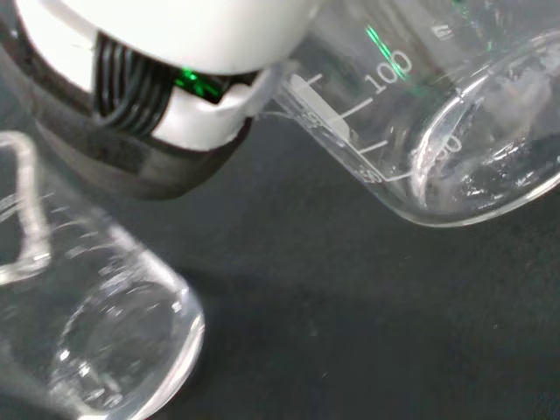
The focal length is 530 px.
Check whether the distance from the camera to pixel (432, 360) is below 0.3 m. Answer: yep
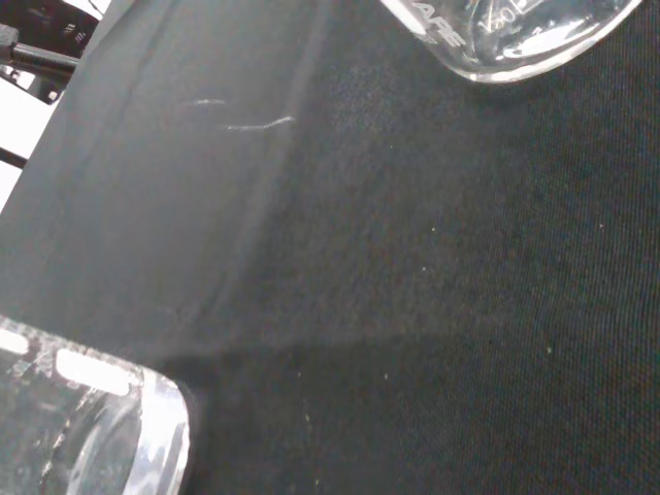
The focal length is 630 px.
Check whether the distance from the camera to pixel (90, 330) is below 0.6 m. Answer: yep
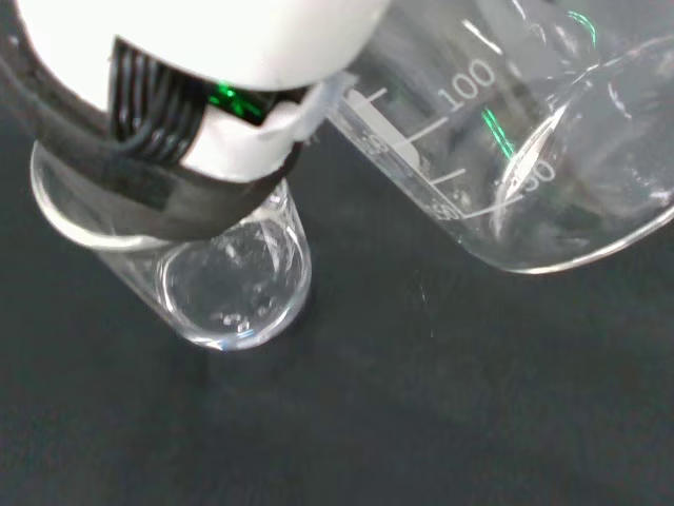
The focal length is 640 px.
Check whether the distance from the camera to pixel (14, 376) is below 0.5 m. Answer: yep
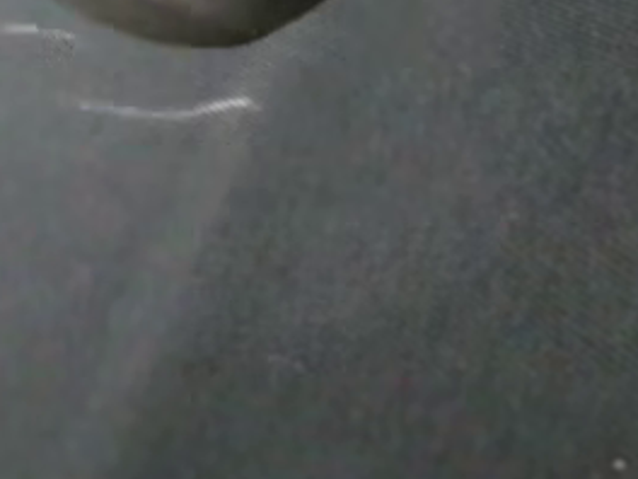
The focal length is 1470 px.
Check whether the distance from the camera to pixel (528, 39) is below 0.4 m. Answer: yep
